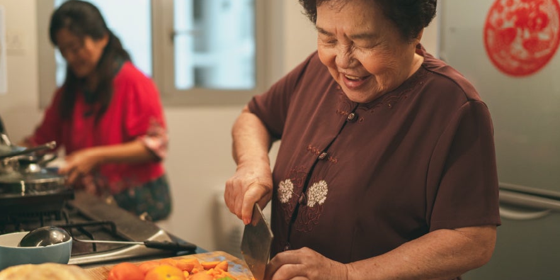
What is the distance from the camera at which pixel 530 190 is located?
1903 mm

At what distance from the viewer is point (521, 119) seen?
6.32ft

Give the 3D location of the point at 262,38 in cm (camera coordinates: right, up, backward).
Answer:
(-11, 65, -368)

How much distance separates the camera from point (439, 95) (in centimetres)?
111

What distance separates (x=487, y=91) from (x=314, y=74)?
2.95ft

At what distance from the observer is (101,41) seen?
242 cm

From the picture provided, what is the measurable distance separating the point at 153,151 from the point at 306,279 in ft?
4.98

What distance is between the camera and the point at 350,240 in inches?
44.3

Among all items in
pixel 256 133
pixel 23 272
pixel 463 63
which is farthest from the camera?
pixel 463 63

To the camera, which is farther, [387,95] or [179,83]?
[179,83]

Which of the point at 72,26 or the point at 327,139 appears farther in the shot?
the point at 72,26

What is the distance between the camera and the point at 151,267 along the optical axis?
38.4 inches

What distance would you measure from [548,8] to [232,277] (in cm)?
134

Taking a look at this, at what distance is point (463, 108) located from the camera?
3.48ft

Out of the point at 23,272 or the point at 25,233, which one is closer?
the point at 23,272

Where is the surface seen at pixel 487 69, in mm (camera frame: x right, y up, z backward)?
(726, 247, -2041)

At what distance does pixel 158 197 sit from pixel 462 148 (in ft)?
5.55

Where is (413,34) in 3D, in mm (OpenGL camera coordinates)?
(251, 198, -1093)

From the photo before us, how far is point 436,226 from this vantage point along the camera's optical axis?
1.05 metres

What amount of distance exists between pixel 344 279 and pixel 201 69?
8.77 ft

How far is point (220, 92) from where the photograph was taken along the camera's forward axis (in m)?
3.55

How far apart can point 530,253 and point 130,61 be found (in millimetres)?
1738

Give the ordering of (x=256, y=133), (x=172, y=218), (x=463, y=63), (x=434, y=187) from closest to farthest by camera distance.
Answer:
(x=434, y=187)
(x=256, y=133)
(x=463, y=63)
(x=172, y=218)
